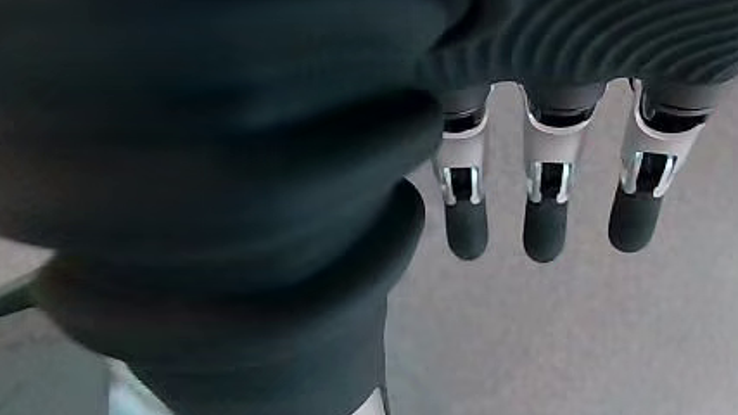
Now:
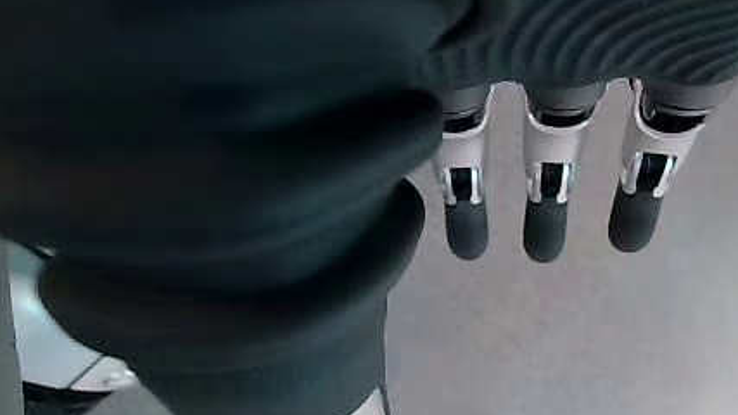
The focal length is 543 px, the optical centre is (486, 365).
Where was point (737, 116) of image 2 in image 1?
out of view
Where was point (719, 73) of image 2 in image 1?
on the gripper
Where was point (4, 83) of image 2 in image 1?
on the gripper
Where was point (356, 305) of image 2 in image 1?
on the gripper
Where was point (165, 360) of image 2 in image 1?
on the gripper
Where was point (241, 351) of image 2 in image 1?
on the gripper
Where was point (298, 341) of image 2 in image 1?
on the gripper
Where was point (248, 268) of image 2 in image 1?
on the gripper
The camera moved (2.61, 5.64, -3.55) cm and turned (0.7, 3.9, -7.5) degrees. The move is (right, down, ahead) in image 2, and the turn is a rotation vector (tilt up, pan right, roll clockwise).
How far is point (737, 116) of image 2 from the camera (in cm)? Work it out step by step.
In image 1: out of view, so can't triangulate
Depth ≈ 55.4 cm
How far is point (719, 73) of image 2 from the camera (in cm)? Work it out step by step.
In image 1: it moves with the camera, so can't triangulate
Depth ≈ 9.7 cm
